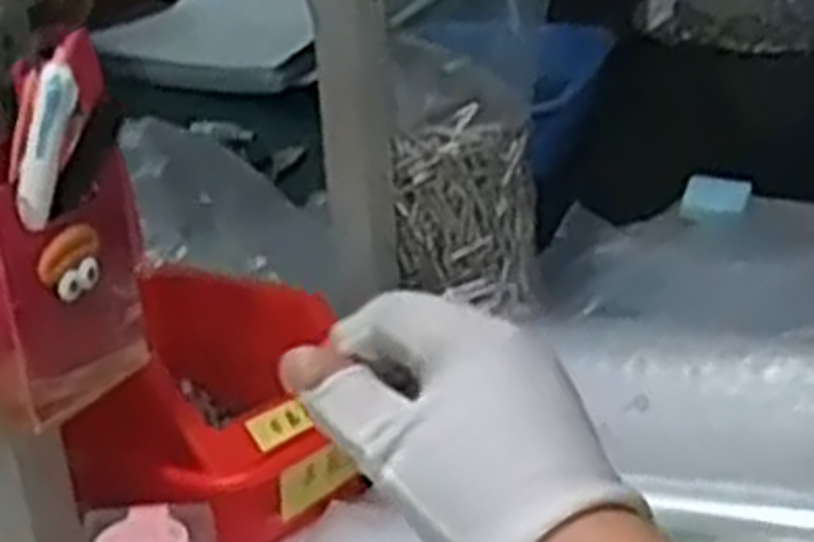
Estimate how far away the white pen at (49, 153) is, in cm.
51.5
